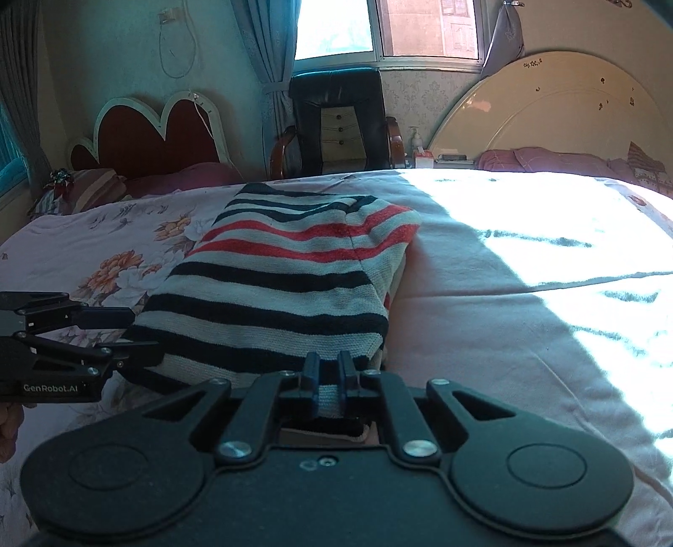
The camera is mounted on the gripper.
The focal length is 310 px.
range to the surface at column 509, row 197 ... 39.4 cm
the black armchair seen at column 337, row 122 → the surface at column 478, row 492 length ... 160.5 cm
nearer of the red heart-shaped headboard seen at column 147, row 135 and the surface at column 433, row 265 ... the surface at column 433, row 265
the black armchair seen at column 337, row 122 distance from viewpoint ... 140.4 cm
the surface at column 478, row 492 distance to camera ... 4.5 cm
